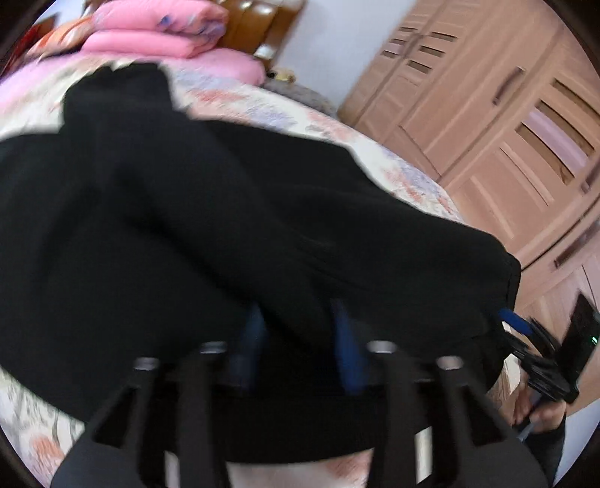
[request] Of the surface at x=223, y=71 and the surface at x=136, y=276, which is a longer way from the camera? Tell me briefly.
[reply] It's the surface at x=223, y=71.
[request] What depth does the camera see the surface at x=443, y=167 at, in inches? Tell me briefly.
[reply] The surface at x=443, y=167 sits about 24.3 in away.
[request] Does the gap between the lens and the surface at x=132, y=261 exceed 2 in?
[reply] Yes.
[request] For this image, determine the depth of the surface at x=288, y=64. [inches] Tell me briefly.
[reply] It's 48.2 in away.
[request] camera to the surface at x=138, y=251 distance pls
[inches] Tell me briefly.
[reply] 4.3 in or so.
[request] What's the length of the vector from the surface at x=443, y=167 to the surface at x=136, y=276, in inches? Tell me briefly.
[reply] It's about 31.8 in.
[request] What depth does the camera see the surface at x=113, y=236 at, in inches? Tell me briefly.
[reply] Roughly 4.2 in.
